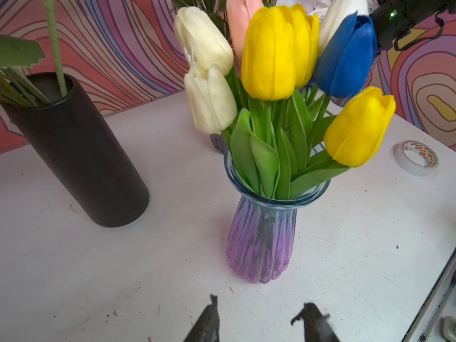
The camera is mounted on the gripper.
1. Would turning the camera to the left make the tape roll drift toward the edge of the frame?
[A] no
[B] yes
B
2. If we want the tape roll and the black vase less likely to touch, which way should the tape roll be nudged sideways in the picture, right or left?
[A] left
[B] right
B
3. Suppose the black vase gets nudged to the left in the picture; would it end up more centred?
[A] no
[B] yes
A
